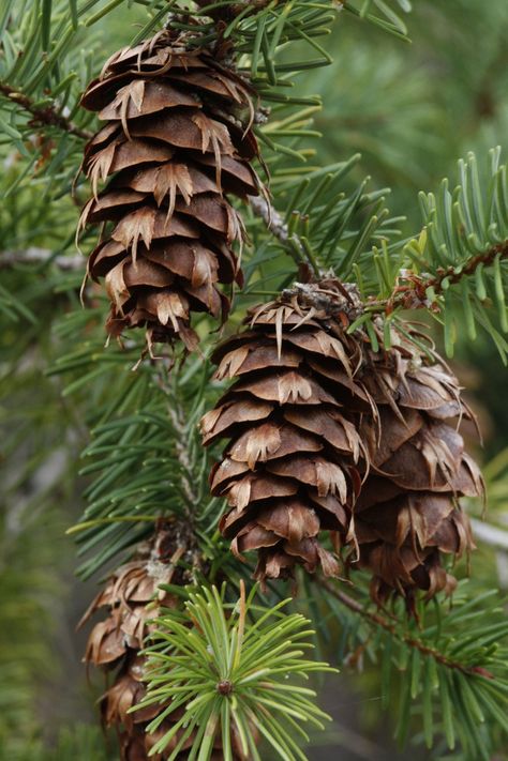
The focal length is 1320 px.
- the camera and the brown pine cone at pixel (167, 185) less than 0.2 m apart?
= nope
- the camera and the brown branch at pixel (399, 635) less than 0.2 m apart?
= nope
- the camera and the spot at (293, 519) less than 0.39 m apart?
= yep
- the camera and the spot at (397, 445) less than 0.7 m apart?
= yep
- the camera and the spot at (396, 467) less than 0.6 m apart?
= yep
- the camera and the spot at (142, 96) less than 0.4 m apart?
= yep
